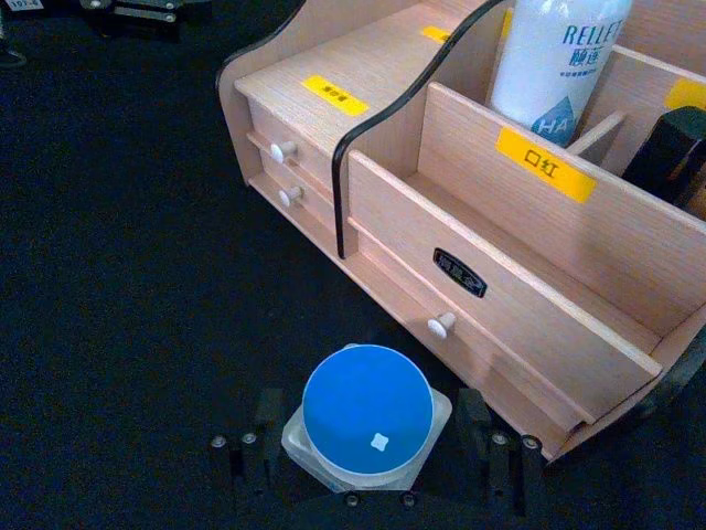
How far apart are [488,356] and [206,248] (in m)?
0.193

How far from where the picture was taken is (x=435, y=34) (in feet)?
1.001

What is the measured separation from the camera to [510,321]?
18.9cm

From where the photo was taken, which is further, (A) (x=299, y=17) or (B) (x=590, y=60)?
(A) (x=299, y=17)

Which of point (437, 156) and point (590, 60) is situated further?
point (437, 156)

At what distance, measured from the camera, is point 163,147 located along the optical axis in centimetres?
36.4

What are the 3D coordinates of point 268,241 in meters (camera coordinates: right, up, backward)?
(-0.056, 0.017, -0.300)

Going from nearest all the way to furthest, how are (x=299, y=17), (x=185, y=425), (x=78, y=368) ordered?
1. (x=185, y=425)
2. (x=78, y=368)
3. (x=299, y=17)

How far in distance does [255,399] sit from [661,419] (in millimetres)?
212

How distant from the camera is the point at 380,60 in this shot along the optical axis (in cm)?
28.5

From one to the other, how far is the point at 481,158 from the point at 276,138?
0.128 m

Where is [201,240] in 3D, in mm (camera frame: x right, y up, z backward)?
(-103, 17, -302)

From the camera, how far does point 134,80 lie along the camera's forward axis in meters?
0.430

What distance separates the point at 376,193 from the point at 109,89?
0.346m

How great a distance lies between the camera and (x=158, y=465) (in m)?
0.215

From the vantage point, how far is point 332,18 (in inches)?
11.54

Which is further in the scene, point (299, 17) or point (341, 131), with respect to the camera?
point (299, 17)

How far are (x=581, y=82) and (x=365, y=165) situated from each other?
0.332 feet

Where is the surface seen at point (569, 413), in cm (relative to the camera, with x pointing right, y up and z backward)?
(10.1, -6.8, -19.7)

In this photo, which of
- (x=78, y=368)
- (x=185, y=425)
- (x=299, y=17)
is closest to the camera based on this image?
(x=185, y=425)

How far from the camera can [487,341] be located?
0.705 ft

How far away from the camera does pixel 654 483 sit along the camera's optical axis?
205 mm

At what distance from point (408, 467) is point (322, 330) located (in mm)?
107
